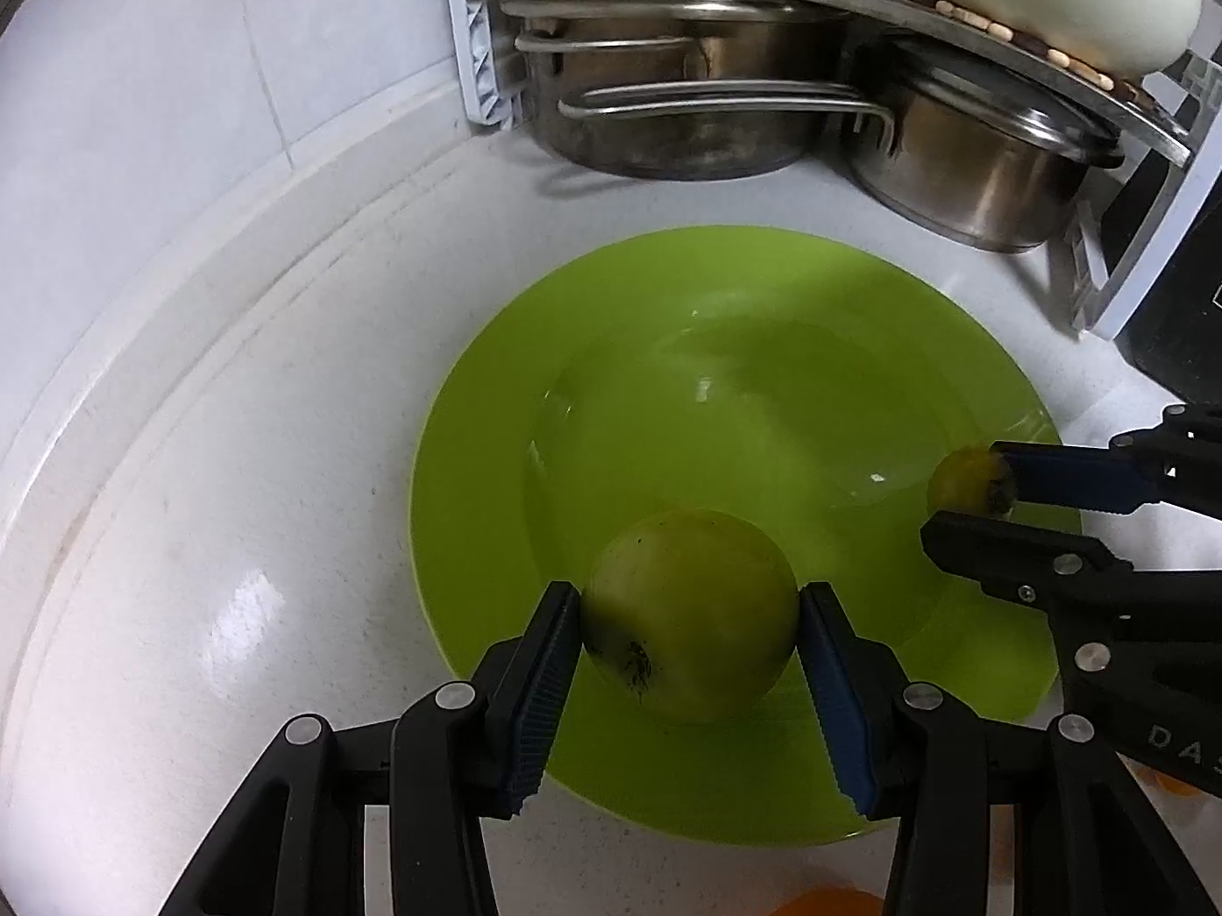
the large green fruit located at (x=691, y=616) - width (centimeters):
4
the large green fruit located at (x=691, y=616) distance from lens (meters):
0.10
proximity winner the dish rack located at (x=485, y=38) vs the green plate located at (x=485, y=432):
green plate
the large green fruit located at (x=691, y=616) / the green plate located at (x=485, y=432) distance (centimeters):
10
